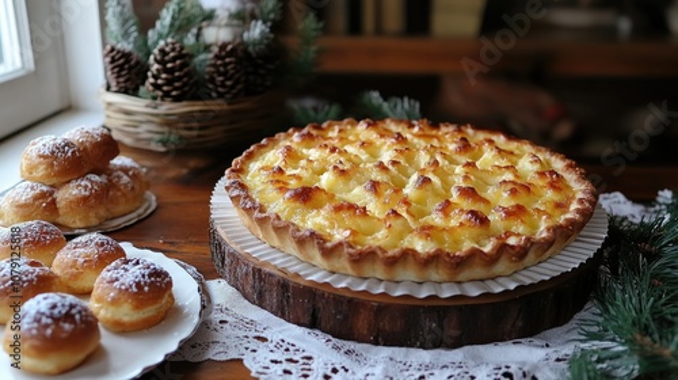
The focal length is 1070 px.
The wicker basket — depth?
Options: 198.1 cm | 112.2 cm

112.2 cm

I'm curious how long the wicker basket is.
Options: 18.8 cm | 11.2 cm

18.8 cm

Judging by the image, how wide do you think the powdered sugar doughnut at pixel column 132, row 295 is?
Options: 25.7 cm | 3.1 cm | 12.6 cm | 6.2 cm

6.2 cm

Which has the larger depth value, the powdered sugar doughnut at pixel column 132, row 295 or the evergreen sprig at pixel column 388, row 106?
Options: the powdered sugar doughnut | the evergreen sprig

the evergreen sprig

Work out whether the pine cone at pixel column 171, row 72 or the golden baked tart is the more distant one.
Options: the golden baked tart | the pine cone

the pine cone

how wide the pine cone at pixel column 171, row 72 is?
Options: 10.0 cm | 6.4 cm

6.4 cm

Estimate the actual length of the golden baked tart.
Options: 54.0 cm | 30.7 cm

30.7 cm

